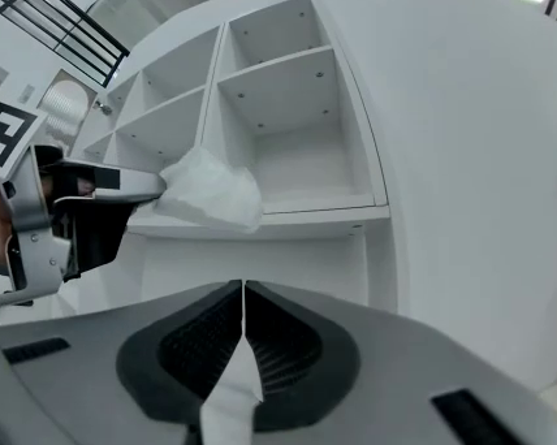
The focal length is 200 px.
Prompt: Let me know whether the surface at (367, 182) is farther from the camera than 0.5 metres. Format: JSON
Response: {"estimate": false}

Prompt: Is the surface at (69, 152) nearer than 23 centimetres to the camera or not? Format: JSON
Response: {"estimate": false}

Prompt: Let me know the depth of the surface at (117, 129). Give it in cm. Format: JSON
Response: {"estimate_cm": 47.7}

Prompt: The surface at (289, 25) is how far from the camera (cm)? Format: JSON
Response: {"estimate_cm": 44.1}

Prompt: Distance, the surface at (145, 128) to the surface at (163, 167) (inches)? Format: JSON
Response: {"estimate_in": 9.1}

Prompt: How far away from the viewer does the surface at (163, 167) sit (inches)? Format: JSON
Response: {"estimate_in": 27.8}

